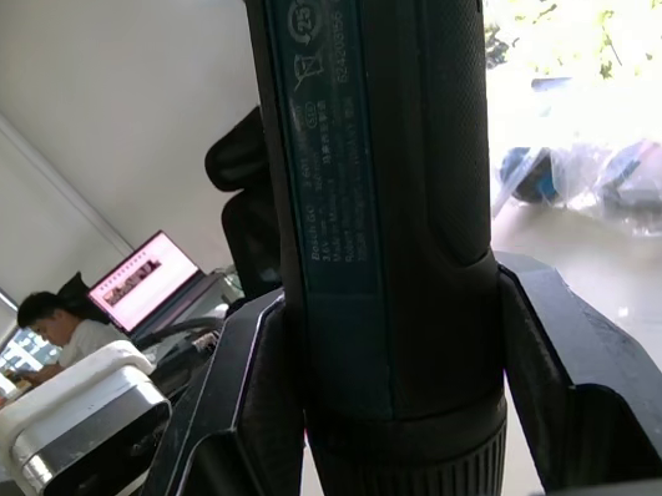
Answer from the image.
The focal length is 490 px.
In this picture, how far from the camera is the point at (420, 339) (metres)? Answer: 0.073 m
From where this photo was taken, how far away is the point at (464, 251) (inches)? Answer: 2.9 in
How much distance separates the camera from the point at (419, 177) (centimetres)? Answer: 6.8 cm
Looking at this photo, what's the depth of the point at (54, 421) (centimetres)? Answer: 13.7 cm
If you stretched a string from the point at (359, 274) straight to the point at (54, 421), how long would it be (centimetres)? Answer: 11.4 cm
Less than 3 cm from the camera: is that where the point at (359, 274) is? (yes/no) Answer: No
